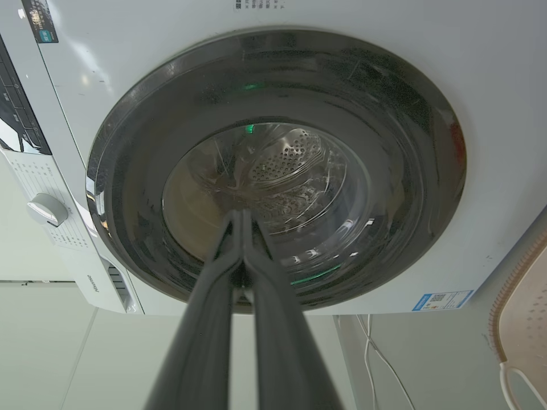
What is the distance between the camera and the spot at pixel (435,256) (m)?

Roughly 0.535 m from the viewpoint.

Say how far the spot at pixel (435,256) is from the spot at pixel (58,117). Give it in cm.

Somewhere around 62.6 cm.

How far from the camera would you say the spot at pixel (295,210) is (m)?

Estimated at 0.484 m.

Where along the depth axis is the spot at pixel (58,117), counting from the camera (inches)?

That's 12.2 in.

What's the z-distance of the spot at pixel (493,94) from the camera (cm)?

Around 35.9 cm.

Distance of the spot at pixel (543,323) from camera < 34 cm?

no

